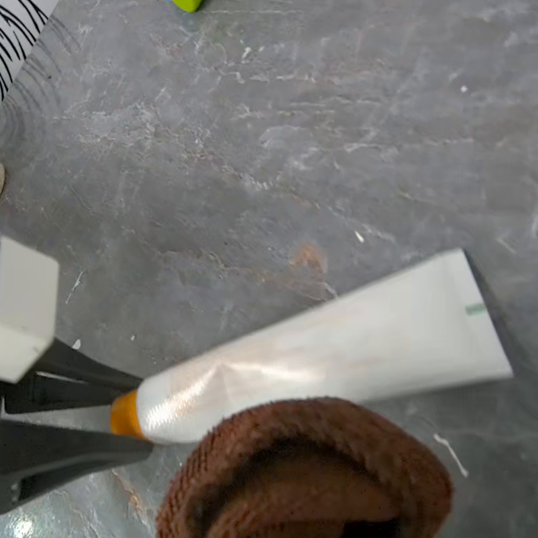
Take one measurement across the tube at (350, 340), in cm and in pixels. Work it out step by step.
True size ≈ 14.9 cm
Edge pixels: (141, 384), (487, 312)
Apparent size = √((487 − 141)² + (384 − 312)²) = 353 px
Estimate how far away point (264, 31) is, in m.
0.284
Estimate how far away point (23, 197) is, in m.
0.430
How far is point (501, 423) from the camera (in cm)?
15.3
